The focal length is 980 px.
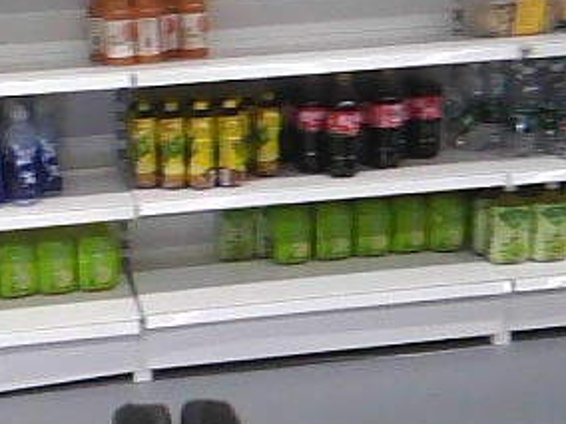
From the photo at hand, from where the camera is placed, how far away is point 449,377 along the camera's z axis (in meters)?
2.269

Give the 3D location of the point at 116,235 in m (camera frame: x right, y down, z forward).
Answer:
(-0.403, 0.059, 2.353)

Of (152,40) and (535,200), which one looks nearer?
(152,40)

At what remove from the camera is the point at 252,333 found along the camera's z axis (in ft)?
7.471

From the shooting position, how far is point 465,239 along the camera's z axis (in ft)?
8.536

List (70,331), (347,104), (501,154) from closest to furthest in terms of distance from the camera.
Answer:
1. (70,331)
2. (347,104)
3. (501,154)

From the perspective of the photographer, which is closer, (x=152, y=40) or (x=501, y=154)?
(x=152, y=40)

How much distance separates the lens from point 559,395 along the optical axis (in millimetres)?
2199

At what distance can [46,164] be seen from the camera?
7.241ft

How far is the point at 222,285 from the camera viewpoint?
239.1 centimetres

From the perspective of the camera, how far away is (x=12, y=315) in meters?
2.222

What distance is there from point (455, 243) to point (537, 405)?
56.3cm

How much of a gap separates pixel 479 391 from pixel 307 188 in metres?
0.584

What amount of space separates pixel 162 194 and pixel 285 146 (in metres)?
0.352

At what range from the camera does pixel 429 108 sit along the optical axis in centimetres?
245.3

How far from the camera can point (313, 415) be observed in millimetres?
2095

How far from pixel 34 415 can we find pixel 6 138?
2.020 ft

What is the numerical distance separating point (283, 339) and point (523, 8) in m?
0.954

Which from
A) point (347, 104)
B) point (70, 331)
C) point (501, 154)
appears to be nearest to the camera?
point (70, 331)

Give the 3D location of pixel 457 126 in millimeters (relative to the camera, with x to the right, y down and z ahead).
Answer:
(444, -220, 2629)

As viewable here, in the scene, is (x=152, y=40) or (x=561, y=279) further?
(x=561, y=279)

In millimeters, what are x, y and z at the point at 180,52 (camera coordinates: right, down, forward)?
(-238, -368, 2268)

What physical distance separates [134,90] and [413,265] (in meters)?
0.819
